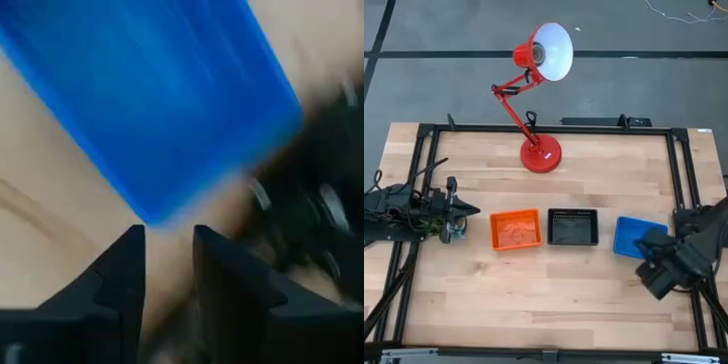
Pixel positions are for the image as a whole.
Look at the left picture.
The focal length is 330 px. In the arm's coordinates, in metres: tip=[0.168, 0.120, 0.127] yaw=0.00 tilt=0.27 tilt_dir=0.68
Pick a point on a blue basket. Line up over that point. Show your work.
Blue basket: pixel (142, 101)
Going straight down, the gripper lands at: (118, 172)
Gap right in the image ≈ 0.018 m
Gap up in the image ≈ 0.051 m
Image right, in the arm's axes = (cos(yaw), sin(yaw)) = (cos(0.00), sin(0.00)) = (1.000, 0.000)
Image up, in the arm's axes = (-sin(yaw), cos(yaw)) = (0.000, 1.000)
Move = gap right × image right + gap up × image up = 0.018 × (1.000, 0.000) + 0.051 × (0.000, 1.000) = (0.018, 0.051) m
Target = tip + move = (0.168, 0.120) + (0.018, 0.051) = (0.186, 0.171) m
Length of the move = √(0.018² + 0.051²) = 0.054 m
Lined up already (within 0.02 m)? 0.054 ≥ 0.02, so no
